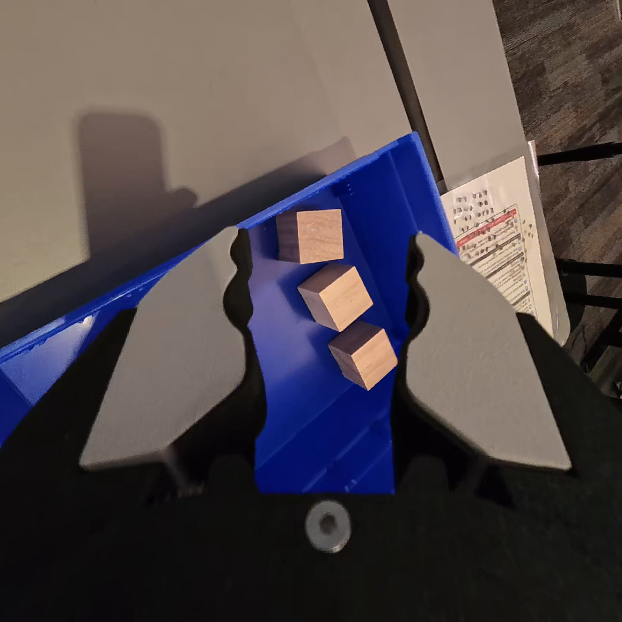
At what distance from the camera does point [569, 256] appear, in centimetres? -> about 184.9 centimeters
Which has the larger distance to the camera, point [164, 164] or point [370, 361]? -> point [370, 361]
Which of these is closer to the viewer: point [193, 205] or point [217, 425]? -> point [217, 425]
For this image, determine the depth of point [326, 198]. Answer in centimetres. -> about 31.8 centimeters
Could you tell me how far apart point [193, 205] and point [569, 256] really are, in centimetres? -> about 213.1 centimeters
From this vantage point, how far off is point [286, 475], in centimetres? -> about 31.7 centimeters
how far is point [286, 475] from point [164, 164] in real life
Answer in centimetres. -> about 25.1 centimeters
